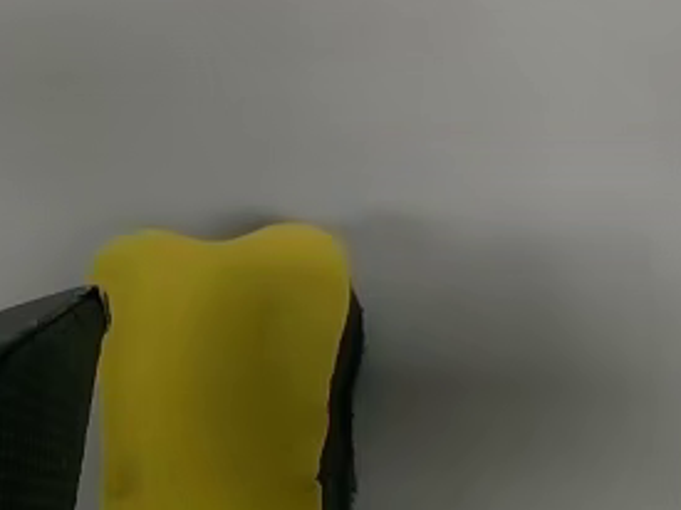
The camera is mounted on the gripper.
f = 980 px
**Question:** In this picture, how far from the camera is the eraser at (221, 508)? (in cm)
**Answer:** 12.7

**Question:** the depth at the surface at (390, 362)? (in cm)
**Answer:** 15.2

**Question:** If I'm looking through this camera, how far away is the surface at (414, 97)? (in cm)
**Answer:** 16.6

**Question:** What's the camera depth reading for the surface at (382, 157)? (in cm)
**Answer:** 16.3

**Question:** For the surface at (417, 107) and the surface at (318, 404), which is farther from the camera?
**Answer:** surface at (417, 107)

**Question:** Is the gap between the camera and the surface at (523, 399) smaller than 40 cm?
**Answer:** yes

**Question:** What's the length of the vector from the surface at (417, 107) to the eraser at (221, 508)? (in cm)
**Answer:** 7.5

